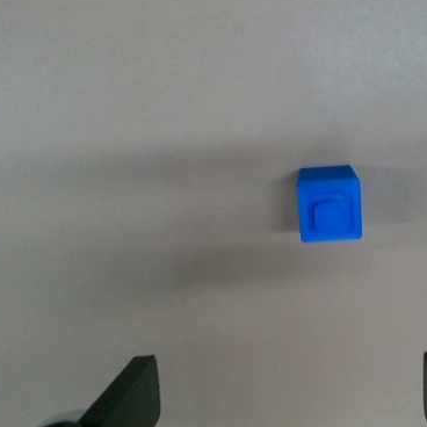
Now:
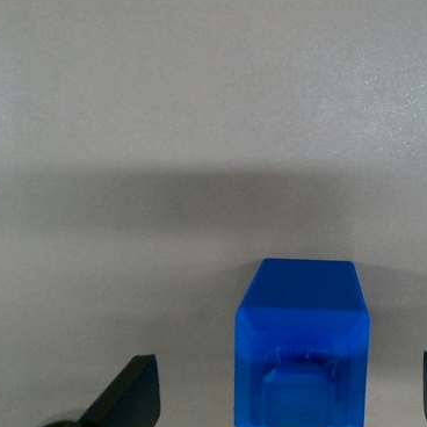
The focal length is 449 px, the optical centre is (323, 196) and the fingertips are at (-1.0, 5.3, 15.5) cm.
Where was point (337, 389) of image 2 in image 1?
[347, 216]
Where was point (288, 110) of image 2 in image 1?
[306, 83]
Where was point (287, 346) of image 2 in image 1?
[323, 196]
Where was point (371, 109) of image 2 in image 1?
[352, 77]
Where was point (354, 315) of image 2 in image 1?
[353, 179]
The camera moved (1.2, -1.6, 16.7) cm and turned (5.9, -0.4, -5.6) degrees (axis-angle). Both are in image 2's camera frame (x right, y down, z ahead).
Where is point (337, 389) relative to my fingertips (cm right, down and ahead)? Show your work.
In image 1: (347, 216)
Lens distortion: small
Without the rotation = (347, 216) rotated by (-5.9, 0.4, 5.6) degrees = (346, 265)
Shift in y = 265 − 389 = -124 px
Pixels from centre = 265 − 196 = 69 px
Depth = (focal length × move down − pixels from centre × move ahead) / shift = (449 × (-1.6) − 69 × 16.7) / (-124) = (-718.4 − 1152.3) / (-124) = -1870.7 / (-124) = 15.1 cm
Right of the camera = (x − centre x) × depth / focal length = (337 − 323) × 15.1 / 449 = 0.5 cm
Down from the camera = (y − centre y) × depth / focal length = (389 − 196) × 15.1 / 449 = 6.5 cm
Offset = (right, down, depth) − fingertips = (0.5, 6.5, 15.1) − (-1.0, 5.3, 15.5) = (1.5, 1.2, -0.4) cm
Would closing now pinch that exact spot? maybe
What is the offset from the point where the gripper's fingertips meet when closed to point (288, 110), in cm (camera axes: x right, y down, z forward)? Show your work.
In image 1: (306, 83)
Lens distortion: small
Without the rotation = (306, 83) rotated by (-5.9, 0.4, 5.6) degrees = (318, 130)
Shift in x = 318 − 288 = 30 px
Pixels from centre = 318 − 323 = -5 px
Depth = (focal length × move right − pixels from centre × move ahead) / shift = (449 × 1.2 − (-5) × 16.7) / 30 = (538.8 − (-83.5)) / 30 = 622.3 / 30 = 20.7 cm
Right of the camera = (x − centre x) × depth / focal length = (288 − 323) × 20.7 / 449 = -1.6 cm
Down from the camera = (y − centre y) × depth / focal length = (110 − 196) × 20.7 / 449 = -4.0 cm
Offset = (right, down, depth) − fingertips = (-1.6, -4.0, 20.7) − (-1.0, 5.3, 15.5) = (-0.6, -9.3, 5.2) cm
Would closing now pinch that exact spot? no
